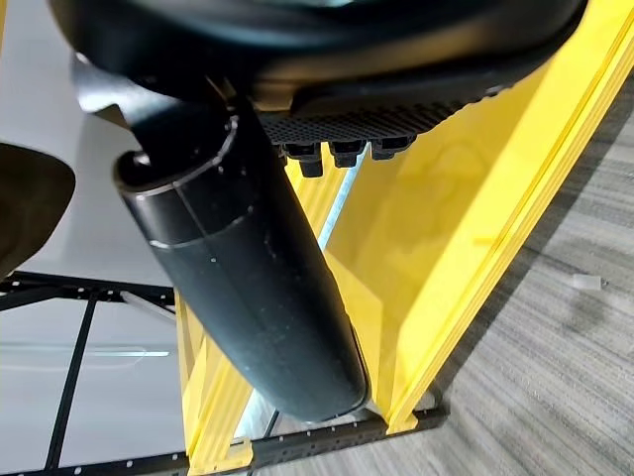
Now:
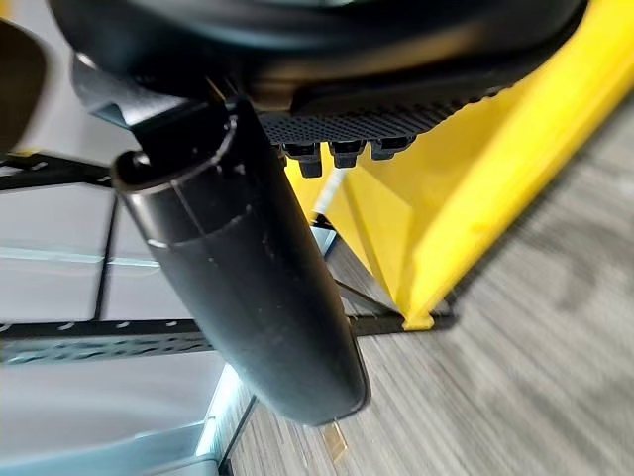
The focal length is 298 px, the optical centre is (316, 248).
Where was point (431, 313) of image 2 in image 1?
[414, 410]
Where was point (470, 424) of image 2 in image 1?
out of view
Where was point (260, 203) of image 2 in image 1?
on the gripper
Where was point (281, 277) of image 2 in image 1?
on the gripper
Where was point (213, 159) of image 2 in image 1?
on the gripper
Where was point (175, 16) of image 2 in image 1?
on the gripper
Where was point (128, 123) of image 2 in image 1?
on the gripper
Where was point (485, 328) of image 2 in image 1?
[472, 427]
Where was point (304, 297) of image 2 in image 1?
on the gripper
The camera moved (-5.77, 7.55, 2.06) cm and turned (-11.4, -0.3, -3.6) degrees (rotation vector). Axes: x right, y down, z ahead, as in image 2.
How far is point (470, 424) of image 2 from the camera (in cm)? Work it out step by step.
Match in image 1: out of view, so can't triangulate
Depth ≈ 60.9 cm
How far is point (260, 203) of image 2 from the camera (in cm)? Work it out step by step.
Match in image 1: it moves with the camera, so can't triangulate
Depth ≈ 5.7 cm
